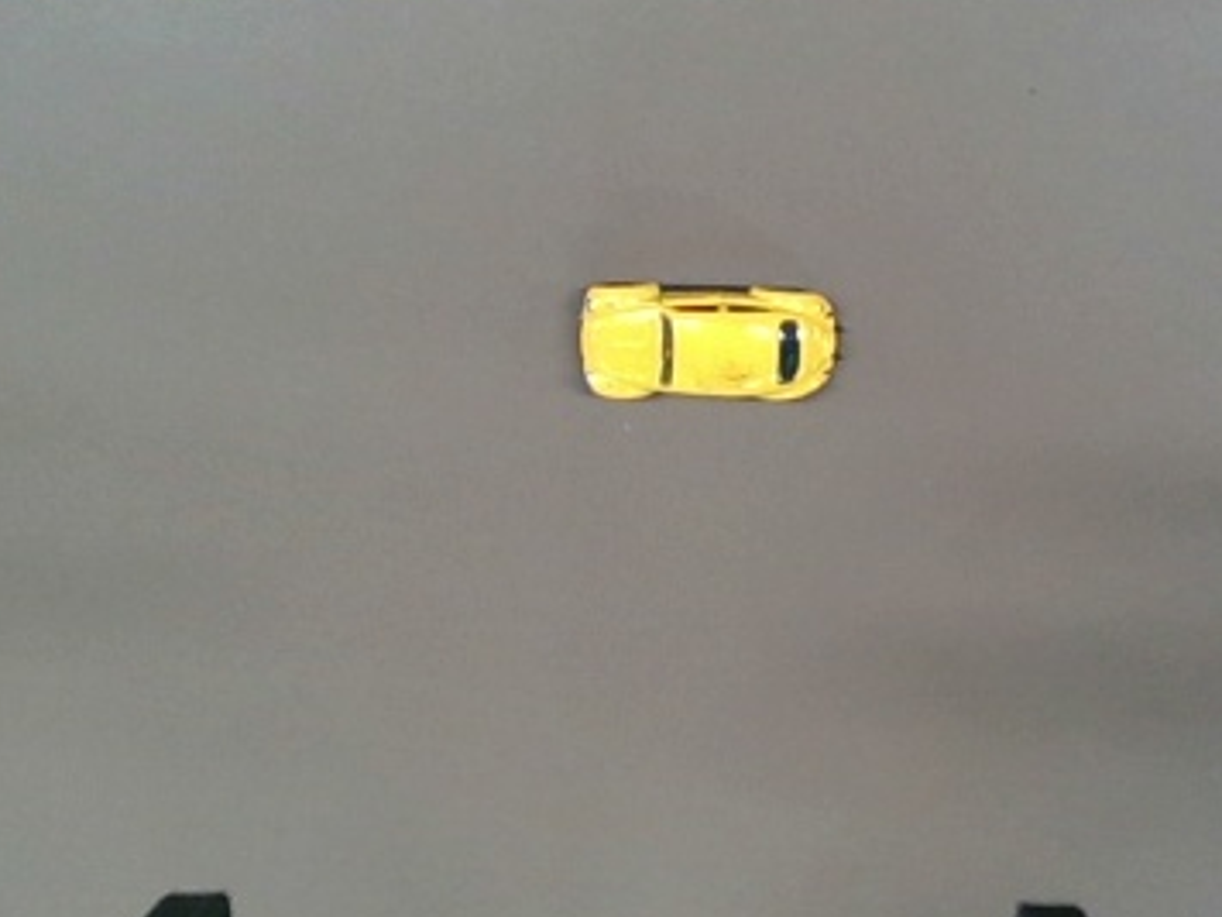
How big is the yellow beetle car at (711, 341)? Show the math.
Actual span: about 10.4 cm
Edges: (581, 339), (835, 344)
Span in the image = sqrt((835 - 581)^2 + (344 - 339)^2) = 254 px
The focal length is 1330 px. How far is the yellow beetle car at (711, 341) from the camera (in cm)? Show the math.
Depth = focal length * actual span / span in the image = 1330 * 10.4 / 254 = 54.5 cm
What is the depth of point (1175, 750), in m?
0.616
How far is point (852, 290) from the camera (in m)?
0.565
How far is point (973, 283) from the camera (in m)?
0.563
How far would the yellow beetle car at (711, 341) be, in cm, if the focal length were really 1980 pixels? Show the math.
Depth = focal length * actual span / span in the image = 1980 * 10.4 / 254 = 81.1 cm
